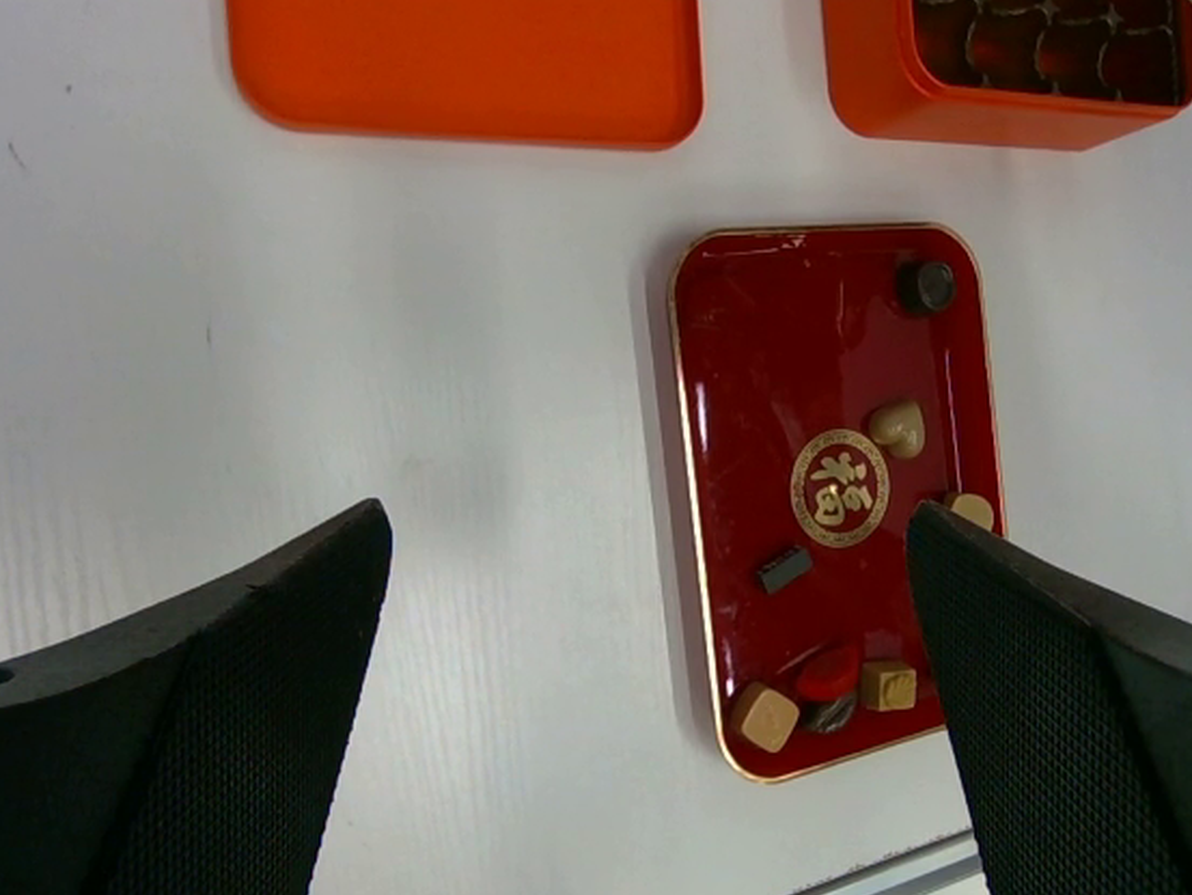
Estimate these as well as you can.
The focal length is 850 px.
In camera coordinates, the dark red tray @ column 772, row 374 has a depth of 39 centimeters.
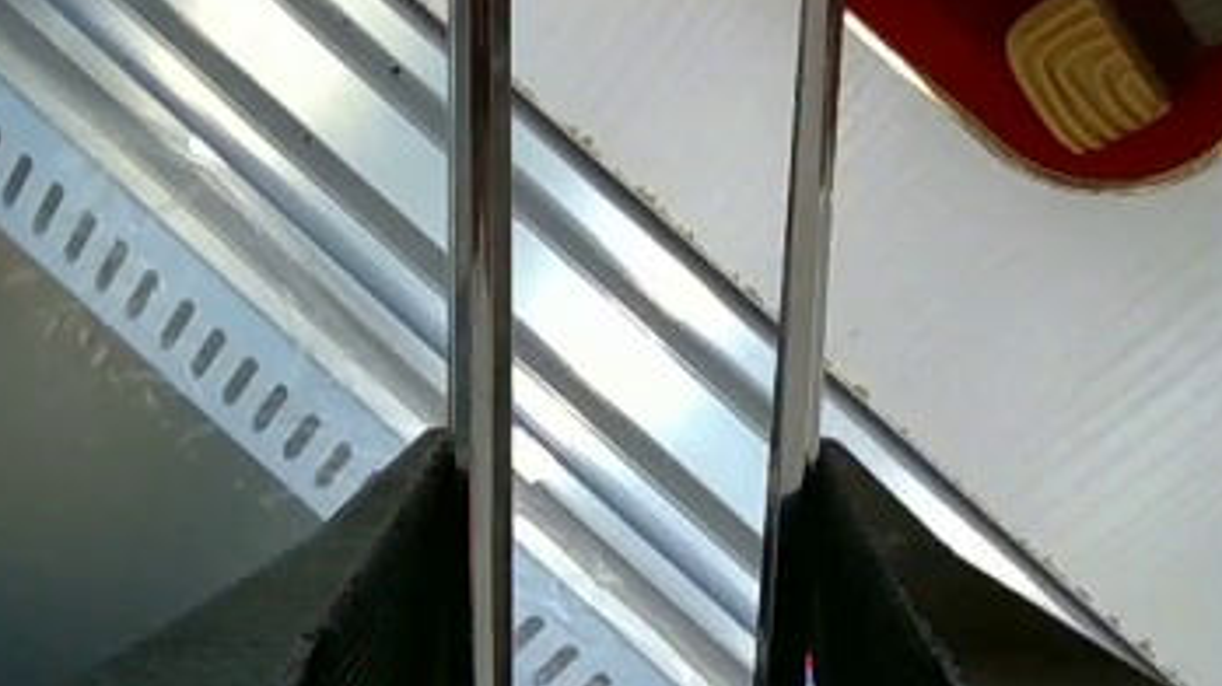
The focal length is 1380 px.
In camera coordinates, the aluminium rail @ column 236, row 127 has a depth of 33 centimeters.
